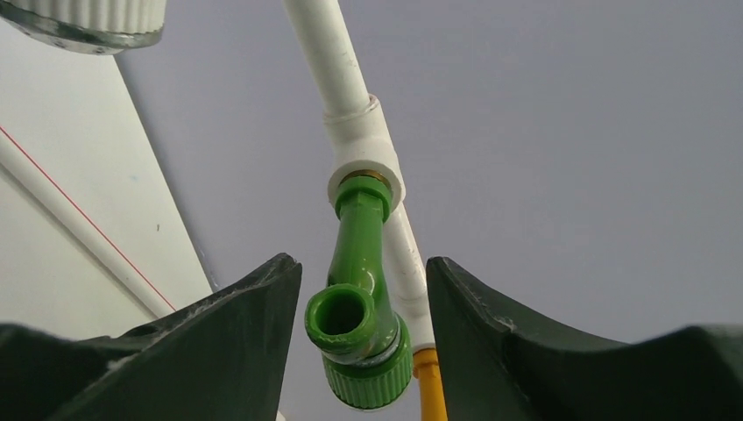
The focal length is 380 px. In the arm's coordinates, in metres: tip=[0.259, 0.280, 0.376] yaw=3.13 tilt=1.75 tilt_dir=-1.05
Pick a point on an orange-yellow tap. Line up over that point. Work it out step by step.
Orange-yellow tap: pixel (428, 380)
Spot straight below the gripper: (362, 255)
Gap right in the image ≈ 0.129 m
Gap up in the image ≈ 0.068 m (as if seen from straight overhead; perspective puts the point's pixel below the landing spot)
Image right, in the arm's axes = (cos(yaw), sin(yaw)) = (cos(3.13), sin(3.13)) = (-1.000, 0.012)
Image up, in the arm's axes = (-sin(yaw), cos(yaw)) = (-0.012, -1.000)
Move = gap right * image right + gap up * image up = 0.129 * (-1.000, 0.012) + 0.068 * (-0.012, -1.000) = (-0.130, -0.066) m
New position = tip + move = (0.259, 0.280) + (-0.130, -0.066) = (0.129, 0.214) m
Length of the move = sqrt((-0.130)^2 + (-0.066)^2) = 0.146 m
Lined up before the move (within 0.02 m)? 0.146 >= 0.02, so no
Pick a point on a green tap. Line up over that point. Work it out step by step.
Green tap: pixel (357, 230)
Spot straight below the gripper: (362, 255)
Gap right in the image ≈ -0.008 m
Gap up in the image ≈ 0.006 m
Image right, in the arm's axes = (cos(yaw), sin(yaw)) = (cos(3.13), sin(3.13)) = (-1.000, 0.012)
Image up, in the arm's axes = (-sin(yaw), cos(yaw)) = (-0.012, -1.000)
Move = gap right * image right + gap up * image up = -0.008 * (-1.000, 0.012) + 0.006 * (-0.012, -1.000) = (0.008, -0.006) m
New position = tip + move = (0.259, 0.280) + (0.008, -0.006) = (0.267, 0.274) m
Length of the move = sqrt(0.008^2 + (-0.006)^2) = 0.010 m
Lined up before the move (within 0.02 m)? 0.010 < 0.02, so yes
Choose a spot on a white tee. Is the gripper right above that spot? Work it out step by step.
White tee: pixel (364, 145)
Spot straight below the gripper: (362, 255)
Gap right in the image ≈ -0.033 m
Gap up in the image ≈ 0.058 m
Image right, in the arm's axes = (cos(yaw), sin(yaw)) = (cos(3.13), sin(3.13)) = (-1.000, 0.012)
Image up, in the arm's axes = (-sin(yaw), cos(yaw)) = (-0.012, -1.000)
Move = gap right * image right + gap up * image up = -0.033 * (-1.000, 0.012) + 0.058 * (-0.012, -1.000) = (0.032, -0.058) m
New position = tip + move = (0.259, 0.280) + (0.032, -0.058) = (0.291, 0.222) m
Length of the move = sqrt(0.032^2 + (-0.058)^2) = 0.066 m
Lined up (within 0.02 m)? 0.066 >= 0.02, so no
